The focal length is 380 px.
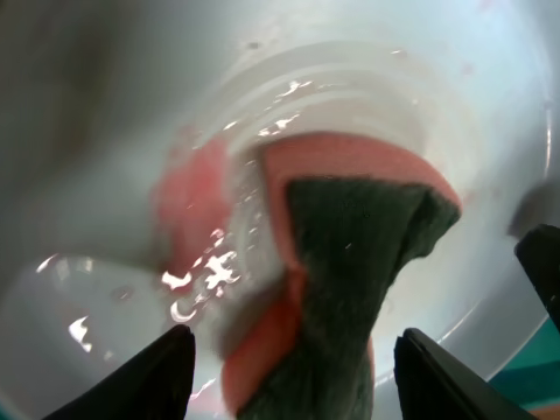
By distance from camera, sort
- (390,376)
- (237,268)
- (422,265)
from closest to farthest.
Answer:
(237,268) < (422,265) < (390,376)

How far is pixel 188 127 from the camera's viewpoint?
0.308 feet

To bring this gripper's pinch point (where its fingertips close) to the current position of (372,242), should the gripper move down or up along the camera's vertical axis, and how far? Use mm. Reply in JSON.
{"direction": "up", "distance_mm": 27}

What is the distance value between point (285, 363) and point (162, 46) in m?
0.085

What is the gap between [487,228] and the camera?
138 mm

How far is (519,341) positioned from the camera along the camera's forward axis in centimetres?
14.8

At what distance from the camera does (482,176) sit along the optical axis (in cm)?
12.7

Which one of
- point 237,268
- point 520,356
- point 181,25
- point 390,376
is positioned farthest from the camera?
point 520,356

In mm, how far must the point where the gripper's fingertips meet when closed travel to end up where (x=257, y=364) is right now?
25

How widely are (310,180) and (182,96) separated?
1.44 inches

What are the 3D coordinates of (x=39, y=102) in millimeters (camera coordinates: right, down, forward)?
(-49, -22, 80)

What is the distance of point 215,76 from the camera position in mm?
91

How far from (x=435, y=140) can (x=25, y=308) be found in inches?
4.85

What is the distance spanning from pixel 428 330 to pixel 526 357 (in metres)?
0.084

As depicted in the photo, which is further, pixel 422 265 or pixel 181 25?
pixel 422 265

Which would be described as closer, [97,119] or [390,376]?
[97,119]

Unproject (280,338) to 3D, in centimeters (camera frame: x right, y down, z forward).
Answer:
(0.0, 3.7, 11.0)

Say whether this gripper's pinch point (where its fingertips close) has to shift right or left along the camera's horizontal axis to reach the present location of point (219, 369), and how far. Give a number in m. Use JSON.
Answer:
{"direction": "left", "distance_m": 0.024}

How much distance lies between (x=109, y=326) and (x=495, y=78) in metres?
0.136

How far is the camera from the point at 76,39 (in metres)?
0.077

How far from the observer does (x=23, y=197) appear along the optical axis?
3.45 inches

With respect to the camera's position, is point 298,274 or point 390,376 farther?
point 390,376

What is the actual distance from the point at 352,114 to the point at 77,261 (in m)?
0.083

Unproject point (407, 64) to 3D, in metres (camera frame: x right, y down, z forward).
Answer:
(0.035, -0.040, 0.102)

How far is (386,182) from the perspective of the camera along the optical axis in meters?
0.086

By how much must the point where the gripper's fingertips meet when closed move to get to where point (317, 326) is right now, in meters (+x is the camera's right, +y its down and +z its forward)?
(0.006, -0.005, 0.001)

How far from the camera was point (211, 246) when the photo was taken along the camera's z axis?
4.34 inches
